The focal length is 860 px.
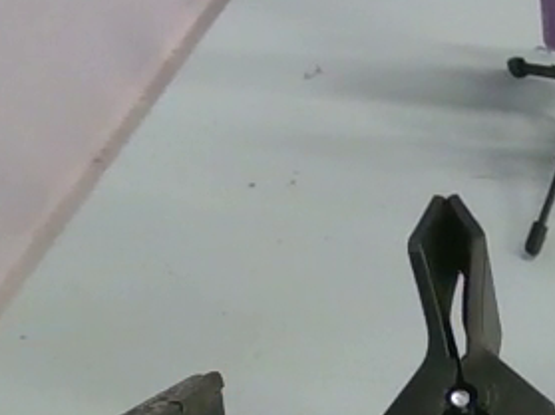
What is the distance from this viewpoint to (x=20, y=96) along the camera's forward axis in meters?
0.715

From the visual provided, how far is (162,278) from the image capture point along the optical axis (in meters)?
0.651

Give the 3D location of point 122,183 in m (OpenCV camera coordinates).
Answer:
(-0.118, -0.017, 0.739)

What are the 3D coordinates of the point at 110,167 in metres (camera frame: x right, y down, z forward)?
(-0.130, -0.030, 0.757)

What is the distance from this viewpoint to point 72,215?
73.0 cm

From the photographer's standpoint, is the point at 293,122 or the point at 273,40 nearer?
the point at 293,122

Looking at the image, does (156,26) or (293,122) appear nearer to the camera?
(293,122)

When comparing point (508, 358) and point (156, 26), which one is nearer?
point (508, 358)

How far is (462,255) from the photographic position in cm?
17.5

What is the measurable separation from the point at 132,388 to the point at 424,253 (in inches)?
17.77

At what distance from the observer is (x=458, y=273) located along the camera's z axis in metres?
0.174

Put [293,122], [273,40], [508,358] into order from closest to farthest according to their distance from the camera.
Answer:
[508,358] < [293,122] < [273,40]

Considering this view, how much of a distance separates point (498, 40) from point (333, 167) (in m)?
0.187

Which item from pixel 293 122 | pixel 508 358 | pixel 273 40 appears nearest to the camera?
pixel 508 358

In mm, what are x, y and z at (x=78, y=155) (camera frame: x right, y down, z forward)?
(-157, -40, 772)

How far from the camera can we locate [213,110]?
0.769m

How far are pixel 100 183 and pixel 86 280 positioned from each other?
0.103 meters

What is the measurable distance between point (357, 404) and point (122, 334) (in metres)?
0.185

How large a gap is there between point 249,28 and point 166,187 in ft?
0.662

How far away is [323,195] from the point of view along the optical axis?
2.162 ft

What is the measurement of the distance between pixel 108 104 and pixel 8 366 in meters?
0.257

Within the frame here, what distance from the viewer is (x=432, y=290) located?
6.59 inches

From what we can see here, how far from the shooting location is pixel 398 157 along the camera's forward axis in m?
0.661
